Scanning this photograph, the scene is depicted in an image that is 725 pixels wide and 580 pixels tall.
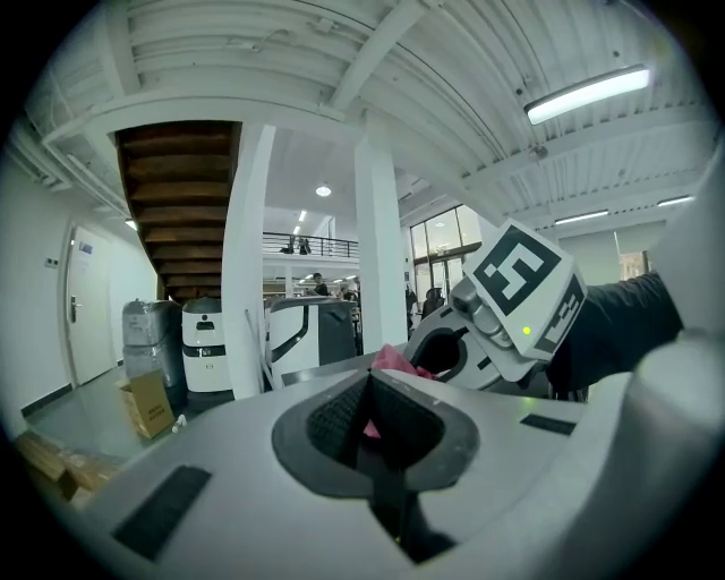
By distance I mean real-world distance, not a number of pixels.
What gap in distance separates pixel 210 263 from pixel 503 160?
3928mm

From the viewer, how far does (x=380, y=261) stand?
104.5 centimetres

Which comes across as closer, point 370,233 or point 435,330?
point 435,330

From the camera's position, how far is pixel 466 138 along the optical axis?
1332 millimetres

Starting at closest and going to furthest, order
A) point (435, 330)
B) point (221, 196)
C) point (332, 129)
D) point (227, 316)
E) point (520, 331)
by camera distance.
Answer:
point (520, 331) → point (435, 330) → point (227, 316) → point (332, 129) → point (221, 196)

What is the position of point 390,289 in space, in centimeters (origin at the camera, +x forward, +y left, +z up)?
(107.0, -14.8, -2.6)

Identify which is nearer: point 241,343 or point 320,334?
point 241,343

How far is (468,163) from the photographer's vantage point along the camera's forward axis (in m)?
1.713

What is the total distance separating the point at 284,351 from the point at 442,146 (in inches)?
99.25

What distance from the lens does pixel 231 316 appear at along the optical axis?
0.827 m

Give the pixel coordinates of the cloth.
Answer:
[397, 360]

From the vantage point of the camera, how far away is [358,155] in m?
1.239

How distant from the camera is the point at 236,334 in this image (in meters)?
0.846

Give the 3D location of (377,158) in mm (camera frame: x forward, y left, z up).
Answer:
(1119, -83, 964)

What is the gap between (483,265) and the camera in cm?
12.8

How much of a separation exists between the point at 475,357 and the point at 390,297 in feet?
3.089

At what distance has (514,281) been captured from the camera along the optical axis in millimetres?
100

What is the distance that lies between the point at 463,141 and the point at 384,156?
1.083 meters
